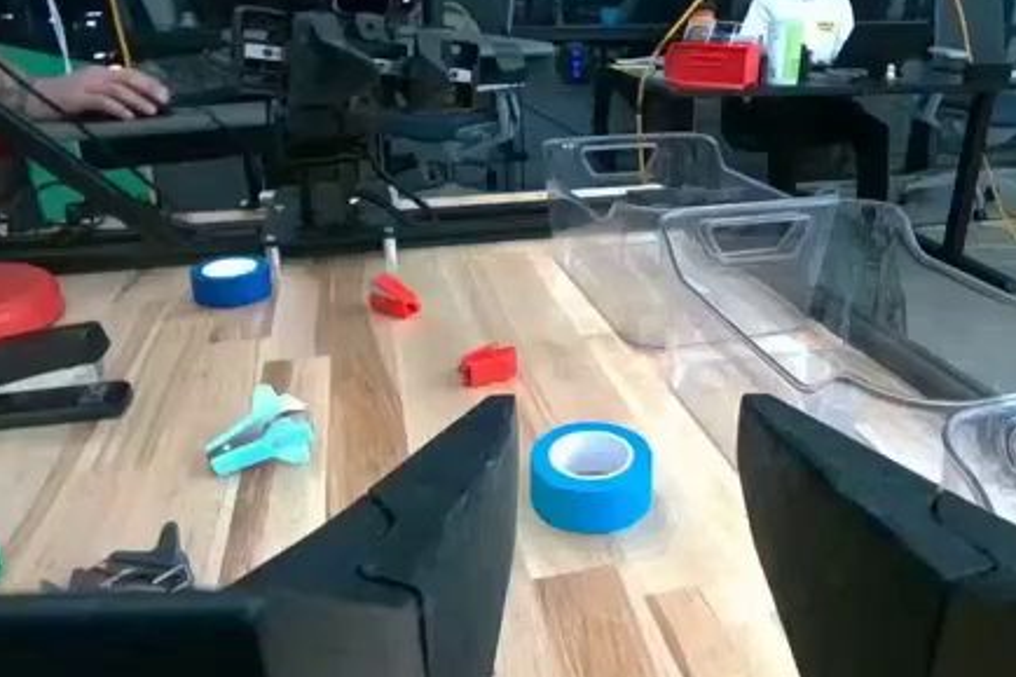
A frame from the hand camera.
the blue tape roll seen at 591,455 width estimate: 2.3 inches
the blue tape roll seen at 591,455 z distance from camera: 15.1 inches
